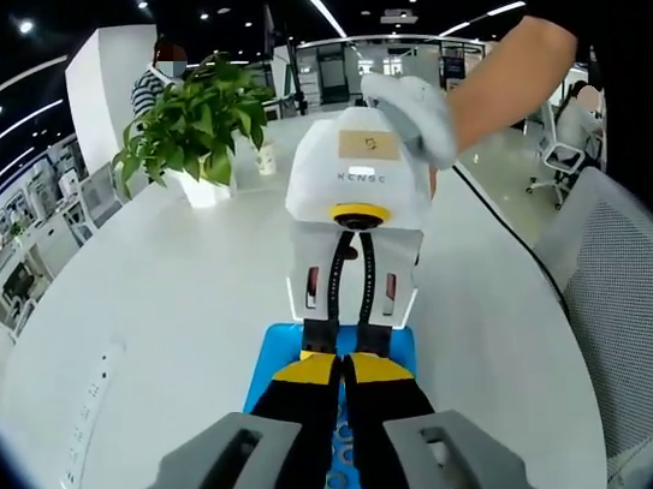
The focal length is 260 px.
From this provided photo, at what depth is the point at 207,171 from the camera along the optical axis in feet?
1.496

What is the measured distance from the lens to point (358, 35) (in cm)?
425.5

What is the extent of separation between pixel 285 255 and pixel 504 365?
0.317m

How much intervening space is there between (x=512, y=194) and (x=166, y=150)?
242.3cm

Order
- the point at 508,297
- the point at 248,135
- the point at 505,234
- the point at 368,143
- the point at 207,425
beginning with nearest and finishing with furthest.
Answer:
1. the point at 368,143
2. the point at 207,425
3. the point at 508,297
4. the point at 505,234
5. the point at 248,135

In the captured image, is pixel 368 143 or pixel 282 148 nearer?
pixel 368 143

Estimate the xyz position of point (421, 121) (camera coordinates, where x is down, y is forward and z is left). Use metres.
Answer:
(-0.054, 0.097, -0.041)

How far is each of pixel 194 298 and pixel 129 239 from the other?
395mm

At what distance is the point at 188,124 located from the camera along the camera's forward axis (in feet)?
1.230

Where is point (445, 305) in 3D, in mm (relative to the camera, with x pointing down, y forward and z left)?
(69, 254, -131)

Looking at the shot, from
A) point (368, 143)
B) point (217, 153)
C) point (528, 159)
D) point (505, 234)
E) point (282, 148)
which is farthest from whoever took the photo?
point (528, 159)

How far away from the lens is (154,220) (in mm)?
579

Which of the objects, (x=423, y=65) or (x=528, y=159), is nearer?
(x=528, y=159)

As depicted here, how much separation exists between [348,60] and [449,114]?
20.327ft

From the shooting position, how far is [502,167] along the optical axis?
2255 mm

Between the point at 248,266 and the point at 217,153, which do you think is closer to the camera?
the point at 248,266

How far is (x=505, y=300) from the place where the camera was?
0.238 meters

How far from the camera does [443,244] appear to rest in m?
0.335

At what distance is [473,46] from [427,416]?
6.811 metres

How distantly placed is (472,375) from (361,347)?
0.128m

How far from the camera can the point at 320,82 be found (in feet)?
16.652

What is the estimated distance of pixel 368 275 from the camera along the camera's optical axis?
15.9 cm

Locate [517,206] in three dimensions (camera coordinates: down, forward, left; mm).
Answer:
(-313, 1640, -1564)
